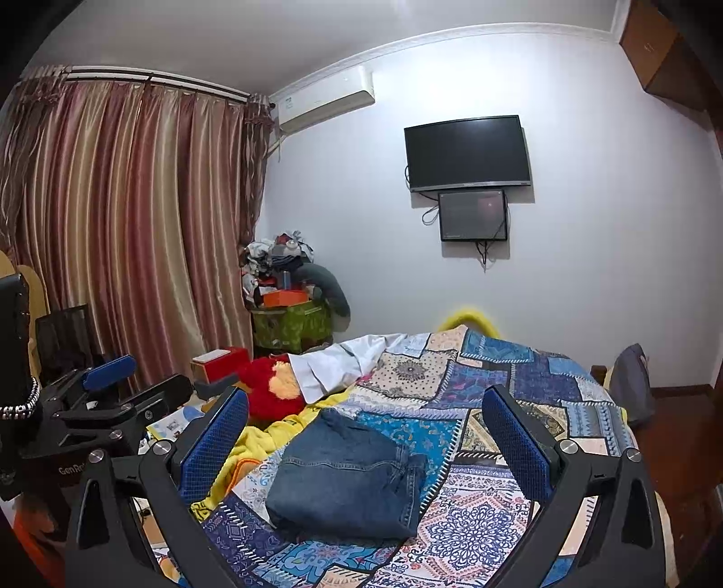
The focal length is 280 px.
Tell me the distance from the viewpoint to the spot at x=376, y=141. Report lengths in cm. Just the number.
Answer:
170.7
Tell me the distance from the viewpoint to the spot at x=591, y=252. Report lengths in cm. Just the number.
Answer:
118.2
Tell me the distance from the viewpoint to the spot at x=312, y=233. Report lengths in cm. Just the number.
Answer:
211.1
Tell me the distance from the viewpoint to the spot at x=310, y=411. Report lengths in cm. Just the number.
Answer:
74.9
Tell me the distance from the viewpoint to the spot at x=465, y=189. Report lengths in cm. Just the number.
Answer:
145.9
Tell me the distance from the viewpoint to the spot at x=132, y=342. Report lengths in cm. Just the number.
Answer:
126.4
